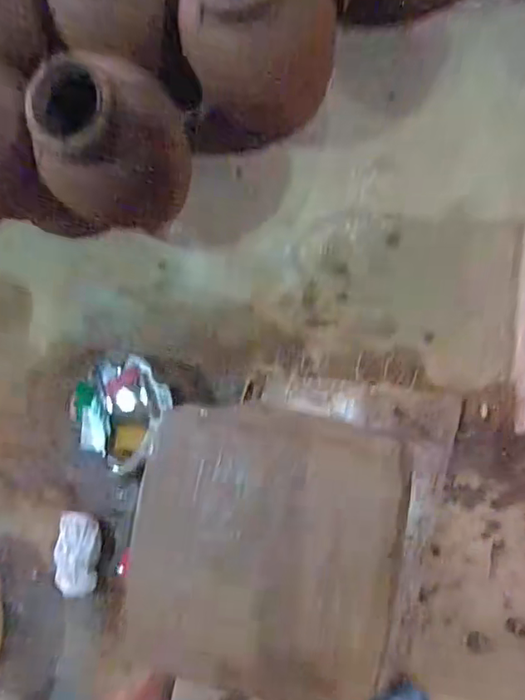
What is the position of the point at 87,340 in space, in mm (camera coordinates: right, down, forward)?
(-342, -11, 1092)

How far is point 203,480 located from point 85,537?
442 mm

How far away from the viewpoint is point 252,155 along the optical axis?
1.10m

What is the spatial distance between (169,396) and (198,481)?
0.31m

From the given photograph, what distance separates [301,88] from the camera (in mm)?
1075

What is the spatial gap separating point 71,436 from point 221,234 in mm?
504

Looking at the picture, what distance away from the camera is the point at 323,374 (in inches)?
40.43

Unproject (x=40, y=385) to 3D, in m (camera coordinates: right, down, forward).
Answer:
(-0.453, 0.081, 1.126)

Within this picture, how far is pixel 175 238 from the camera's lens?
1106 millimetres

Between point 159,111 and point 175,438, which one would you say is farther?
point 159,111

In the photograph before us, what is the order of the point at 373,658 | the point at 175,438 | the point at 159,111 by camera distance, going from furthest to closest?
1. the point at 159,111
2. the point at 175,438
3. the point at 373,658

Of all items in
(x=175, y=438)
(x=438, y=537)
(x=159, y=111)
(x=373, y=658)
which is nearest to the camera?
(x=373, y=658)

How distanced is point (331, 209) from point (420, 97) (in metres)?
0.25

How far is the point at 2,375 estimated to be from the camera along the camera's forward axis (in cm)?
114.5

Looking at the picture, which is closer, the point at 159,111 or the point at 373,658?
the point at 373,658

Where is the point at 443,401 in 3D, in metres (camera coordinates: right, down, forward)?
(0.328, 0.098, 0.966)

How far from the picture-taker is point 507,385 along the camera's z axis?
0.94 meters

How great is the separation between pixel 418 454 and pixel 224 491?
41.4cm

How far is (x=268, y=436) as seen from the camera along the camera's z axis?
28.67 inches

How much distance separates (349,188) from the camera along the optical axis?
3.576 ft

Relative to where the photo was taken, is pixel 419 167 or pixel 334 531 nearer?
pixel 334 531

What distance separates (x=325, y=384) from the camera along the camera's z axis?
1.02 metres

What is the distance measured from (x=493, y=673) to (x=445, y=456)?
1.252 feet
